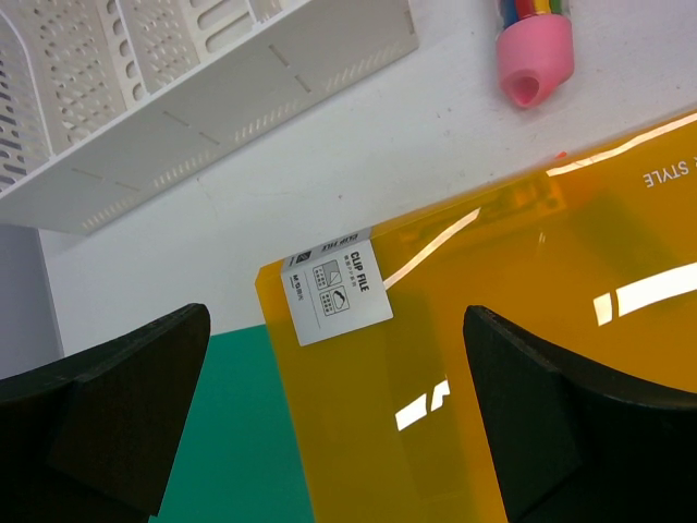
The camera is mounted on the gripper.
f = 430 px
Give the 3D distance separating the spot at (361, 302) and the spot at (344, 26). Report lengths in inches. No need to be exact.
~7 inches
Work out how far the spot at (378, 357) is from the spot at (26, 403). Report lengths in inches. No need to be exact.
~9 inches
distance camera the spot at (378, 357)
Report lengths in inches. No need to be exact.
~11 inches
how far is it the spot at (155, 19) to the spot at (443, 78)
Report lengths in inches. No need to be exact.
~10 inches
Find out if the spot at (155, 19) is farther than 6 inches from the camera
yes
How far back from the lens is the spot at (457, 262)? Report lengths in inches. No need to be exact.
~10 inches
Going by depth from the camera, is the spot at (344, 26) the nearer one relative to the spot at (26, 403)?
no
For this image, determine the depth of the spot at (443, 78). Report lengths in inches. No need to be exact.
~11 inches
